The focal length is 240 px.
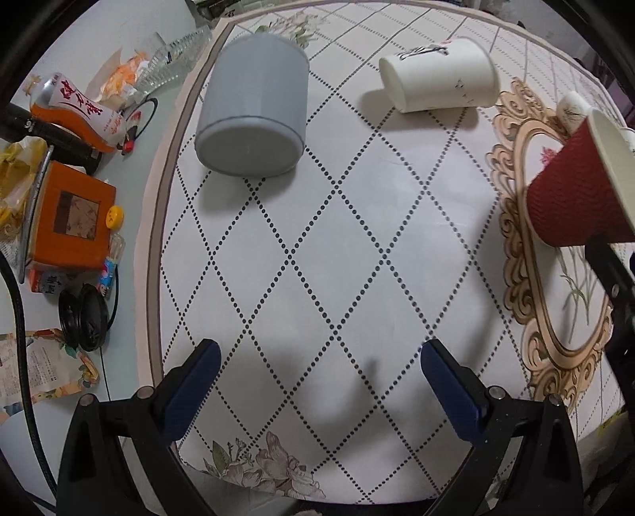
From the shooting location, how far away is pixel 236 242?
7.63 inches

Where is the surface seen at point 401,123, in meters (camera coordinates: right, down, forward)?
(0.073, -0.130, 0.180)

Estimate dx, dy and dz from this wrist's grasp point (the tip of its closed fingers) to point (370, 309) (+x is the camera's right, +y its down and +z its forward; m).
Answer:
(0.037, -0.006, 0.041)

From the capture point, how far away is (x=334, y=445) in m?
0.16

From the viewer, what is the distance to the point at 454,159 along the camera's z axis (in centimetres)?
17.0

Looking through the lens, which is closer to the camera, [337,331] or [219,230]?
[337,331]

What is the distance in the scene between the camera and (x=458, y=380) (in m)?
0.07

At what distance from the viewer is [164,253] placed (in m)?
0.21

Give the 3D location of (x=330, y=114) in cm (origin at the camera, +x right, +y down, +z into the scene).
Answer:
(1.0, -14.3, 19.2)

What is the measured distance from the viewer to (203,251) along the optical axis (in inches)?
7.84

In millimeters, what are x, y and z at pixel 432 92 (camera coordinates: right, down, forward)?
(89, -140, 140)

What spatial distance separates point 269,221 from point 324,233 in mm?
47

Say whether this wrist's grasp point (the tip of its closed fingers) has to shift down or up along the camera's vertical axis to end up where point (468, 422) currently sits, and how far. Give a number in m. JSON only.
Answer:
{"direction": "down", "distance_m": 0.017}

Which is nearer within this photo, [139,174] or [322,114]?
[322,114]

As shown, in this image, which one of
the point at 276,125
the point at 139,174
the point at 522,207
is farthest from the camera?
the point at 139,174

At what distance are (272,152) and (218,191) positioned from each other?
0.257 ft

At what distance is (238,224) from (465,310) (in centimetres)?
19.4

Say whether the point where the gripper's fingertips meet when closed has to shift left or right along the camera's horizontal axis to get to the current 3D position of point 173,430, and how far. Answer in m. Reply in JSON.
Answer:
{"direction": "left", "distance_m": 0.049}

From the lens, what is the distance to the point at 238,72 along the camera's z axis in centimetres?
12.2

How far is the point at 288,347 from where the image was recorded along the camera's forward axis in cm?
17.8

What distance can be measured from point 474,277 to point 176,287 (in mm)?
257

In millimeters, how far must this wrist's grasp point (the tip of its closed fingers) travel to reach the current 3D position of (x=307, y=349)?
53

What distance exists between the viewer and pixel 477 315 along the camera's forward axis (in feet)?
0.51

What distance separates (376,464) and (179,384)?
0.18 m

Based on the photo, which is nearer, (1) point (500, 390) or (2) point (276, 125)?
(1) point (500, 390)

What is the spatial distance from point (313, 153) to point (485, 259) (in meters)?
0.17

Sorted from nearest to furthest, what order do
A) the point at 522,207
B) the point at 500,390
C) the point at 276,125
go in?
the point at 500,390, the point at 276,125, the point at 522,207
